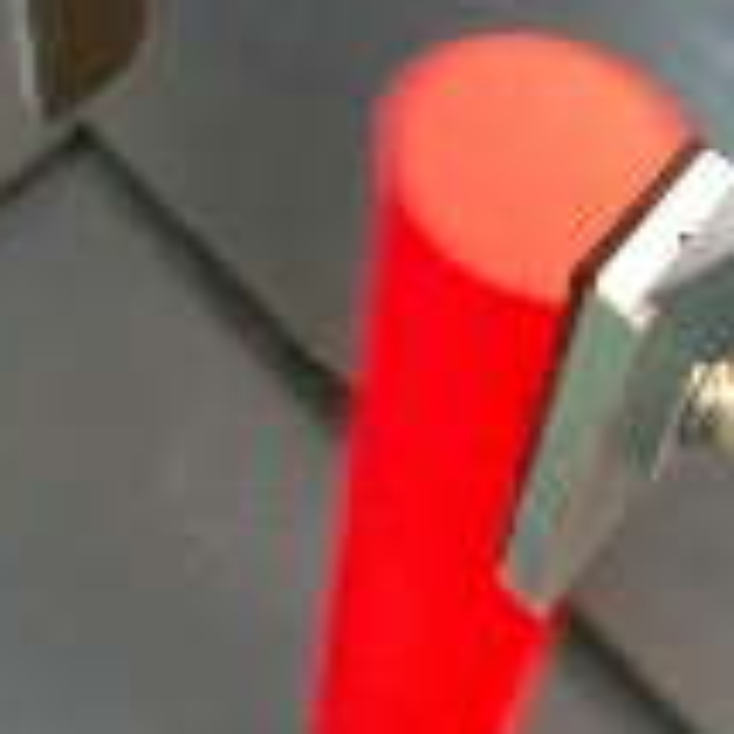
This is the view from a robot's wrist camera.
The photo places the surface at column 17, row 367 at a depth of 33.9 centimeters.
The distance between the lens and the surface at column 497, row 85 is 18.9 centimeters.
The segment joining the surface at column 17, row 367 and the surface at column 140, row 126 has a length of 8.2 centimeters.
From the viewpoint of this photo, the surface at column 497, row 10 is 33.4 centimeters away.
